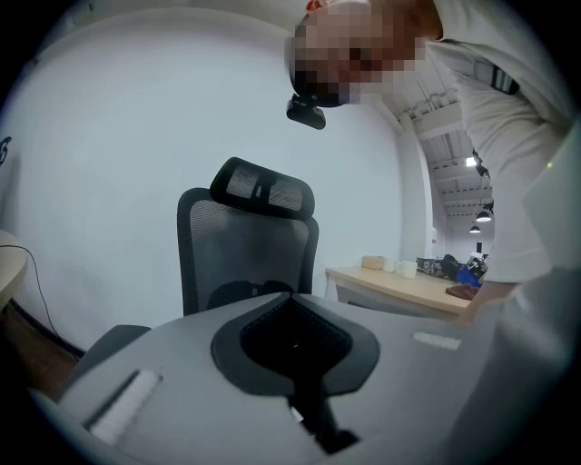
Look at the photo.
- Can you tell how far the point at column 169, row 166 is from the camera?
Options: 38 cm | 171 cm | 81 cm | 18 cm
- 38 cm
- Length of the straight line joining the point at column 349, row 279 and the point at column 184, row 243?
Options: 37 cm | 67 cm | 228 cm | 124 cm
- 67 cm
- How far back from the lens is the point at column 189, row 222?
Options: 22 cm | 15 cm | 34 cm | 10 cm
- 34 cm
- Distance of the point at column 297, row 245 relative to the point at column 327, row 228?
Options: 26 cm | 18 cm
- 26 cm
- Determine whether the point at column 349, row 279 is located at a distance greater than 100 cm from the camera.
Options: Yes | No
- No
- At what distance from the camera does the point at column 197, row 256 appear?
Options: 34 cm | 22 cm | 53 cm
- 34 cm
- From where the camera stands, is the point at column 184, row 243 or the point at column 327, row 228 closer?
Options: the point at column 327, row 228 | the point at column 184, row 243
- the point at column 184, row 243
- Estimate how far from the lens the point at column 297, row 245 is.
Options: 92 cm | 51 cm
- 51 cm
